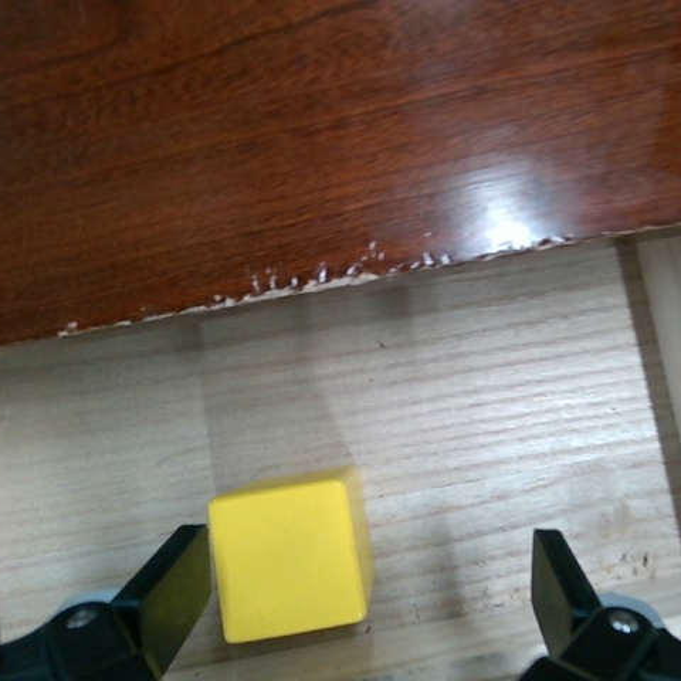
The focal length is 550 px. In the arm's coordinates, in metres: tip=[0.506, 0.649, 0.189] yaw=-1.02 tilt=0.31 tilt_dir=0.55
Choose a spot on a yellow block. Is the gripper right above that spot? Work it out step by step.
Yellow block: pixel (288, 559)
Where the gripper would land: (386, 514)
Gap right in the picture ≈ -0.032 m
Gap up in the picture ≈ -0.010 m
Picture right, in the arm's axes = (cos(yaw), sin(yaw)) = (cos(-1.02), sin(-1.02)) = (0.523, -0.852)
Picture up, in the arm's axes = (-sin(yaw), cos(yaw)) = (0.852, 0.523)
Move = gap right × picture right + gap up × picture up = -0.032 × (0.523, -0.852) + (-0.010) × (0.852, 0.523) = (-0.025, 0.022) m
New position = tip + move = (0.506, 0.649) + (-0.025, 0.022) = (0.481, 0.671) m
Length of the move = √((-0.025)² + 0.022²) = 0.033 m
Lined up (within 0.02 m)? 0.033 ≥ 0.02, so no
